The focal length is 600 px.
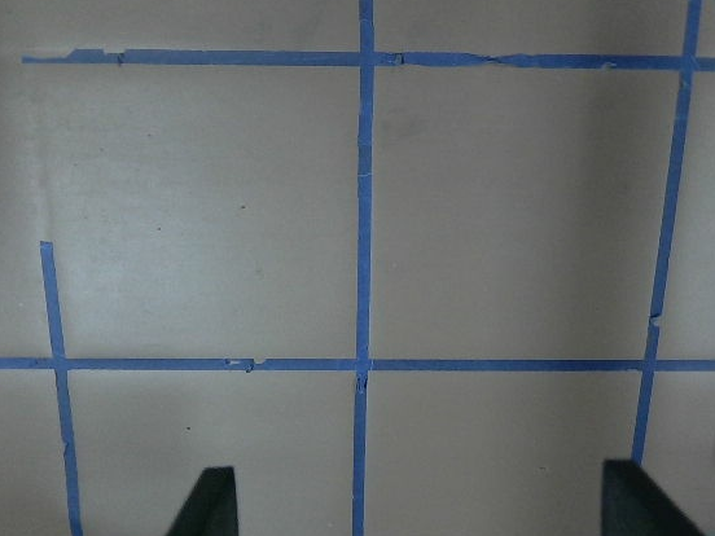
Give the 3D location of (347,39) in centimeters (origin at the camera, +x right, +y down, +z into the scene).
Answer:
(-0.7, -16.5, 43.4)

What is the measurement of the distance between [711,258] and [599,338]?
0.354 ft

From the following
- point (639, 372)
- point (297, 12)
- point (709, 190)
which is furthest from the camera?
point (639, 372)

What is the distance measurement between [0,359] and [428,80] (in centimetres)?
40.5

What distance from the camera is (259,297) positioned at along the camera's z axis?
481 mm

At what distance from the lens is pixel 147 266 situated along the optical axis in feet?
1.560

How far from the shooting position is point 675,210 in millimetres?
463

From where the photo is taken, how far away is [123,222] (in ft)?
1.533

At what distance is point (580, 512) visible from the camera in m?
0.528

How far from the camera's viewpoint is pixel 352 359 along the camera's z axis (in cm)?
49.4

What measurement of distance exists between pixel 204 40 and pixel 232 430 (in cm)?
31.0

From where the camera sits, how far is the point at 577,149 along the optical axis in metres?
0.452

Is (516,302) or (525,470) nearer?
(516,302)

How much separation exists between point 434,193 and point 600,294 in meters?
0.158

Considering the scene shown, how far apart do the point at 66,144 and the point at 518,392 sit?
0.406m

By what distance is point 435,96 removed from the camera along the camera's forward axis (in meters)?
0.444

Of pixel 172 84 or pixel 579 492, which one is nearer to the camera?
pixel 172 84

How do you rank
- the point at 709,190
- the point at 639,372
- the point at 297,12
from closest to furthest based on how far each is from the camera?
the point at 297,12 < the point at 709,190 < the point at 639,372

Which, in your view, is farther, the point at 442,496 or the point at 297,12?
the point at 442,496

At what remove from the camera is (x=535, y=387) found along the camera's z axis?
0.500m

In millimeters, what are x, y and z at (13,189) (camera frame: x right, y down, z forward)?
(-261, -60, 461)

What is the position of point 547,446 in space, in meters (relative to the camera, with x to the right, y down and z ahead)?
(0.162, 0.152, 0.513)

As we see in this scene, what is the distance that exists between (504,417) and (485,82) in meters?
0.273
